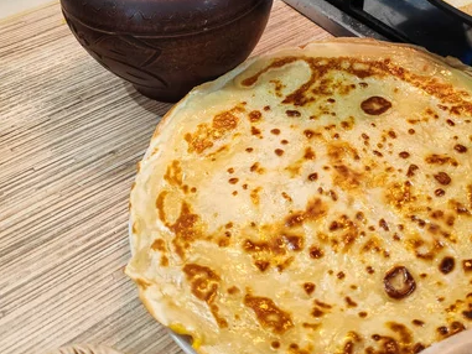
What is the depth value of the clay pot?
49.9 cm.

